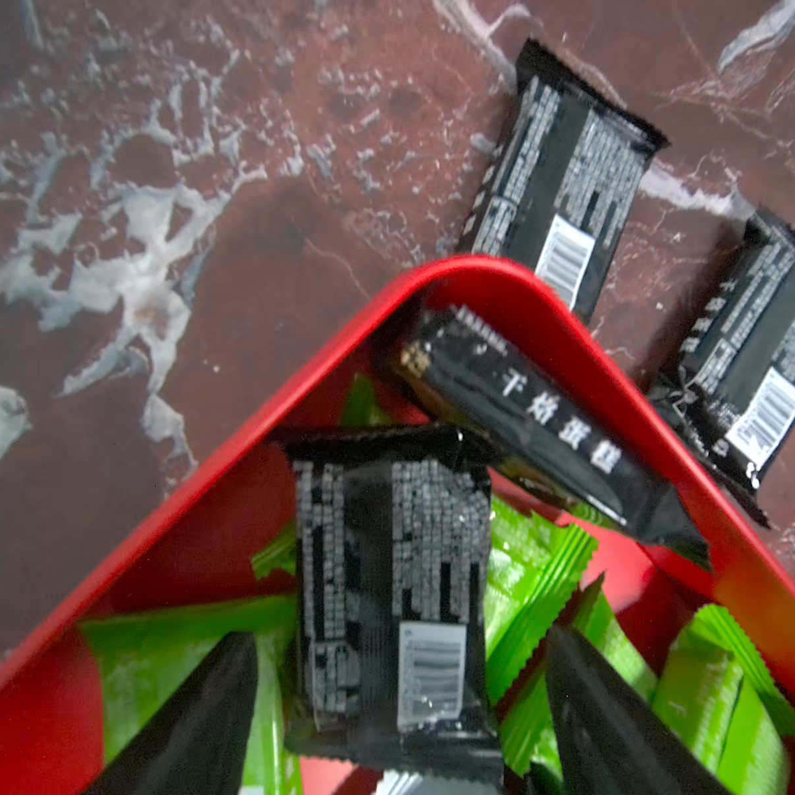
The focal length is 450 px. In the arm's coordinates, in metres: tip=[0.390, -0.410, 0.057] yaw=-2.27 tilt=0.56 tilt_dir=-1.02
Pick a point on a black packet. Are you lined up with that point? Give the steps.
Black packet: at (385, 550)
Going straight down, the gripper lands at: (397, 641)
Gap right in the picture ≈ -0.003 m
Gap up in the picture ≈ 0.019 m
Picture right, in the arm's axes = (cos(yaw), sin(yaw)) = (cos(-2.27), sin(-2.27)) = (-0.644, -0.765)
Picture up, in the arm's axes = (-sin(yaw), cos(yaw)) = (0.765, -0.644)
Move = gap right × picture right + gap up × picture up = -0.003 × (-0.644, -0.765) + 0.019 × (0.765, -0.644) = (0.016, -0.010) m
Goal = tip + move = (0.390, -0.410) + (0.016, -0.010) = (0.406, -0.420) m
Distance to move = √(0.016² + (-0.010)²) = 0.019 m
Lined up (within 0.02 m)? 0.019 < 0.02, so yes
